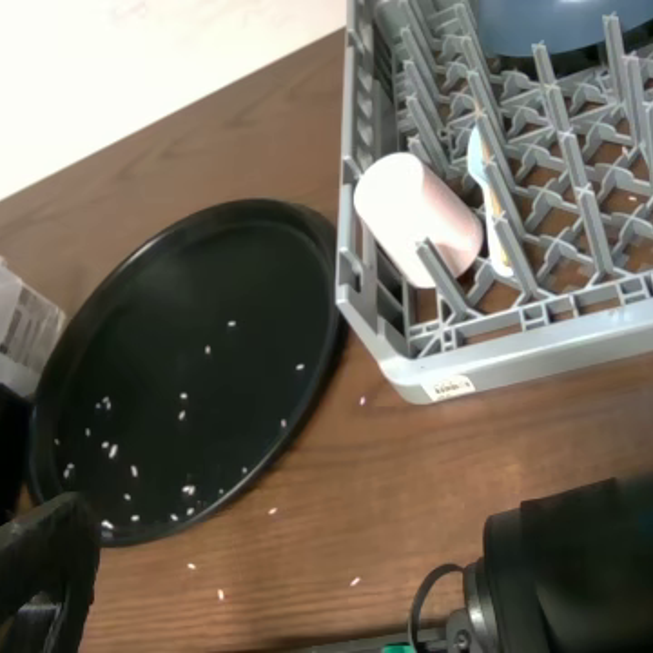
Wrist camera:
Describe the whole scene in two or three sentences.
A round black tray scattered with small white grains sits on a brown tabletop, with a few more grains on the table around it. At the upper right is a grey plastic rack with upright pegs, holding a pale pink cup, a light-coloured utensil and part of a blue rounded item. Dark robot parts show at the lower edges of the photo.
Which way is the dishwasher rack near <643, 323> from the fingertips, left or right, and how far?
14.6cm to the right
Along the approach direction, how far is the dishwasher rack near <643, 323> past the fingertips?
25.5cm
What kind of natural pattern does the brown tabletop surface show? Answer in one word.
Woodgrain
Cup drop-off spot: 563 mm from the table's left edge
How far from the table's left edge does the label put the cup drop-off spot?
The label puts it 563 mm from the table's left edge.
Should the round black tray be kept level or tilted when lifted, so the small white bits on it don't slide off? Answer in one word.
Level
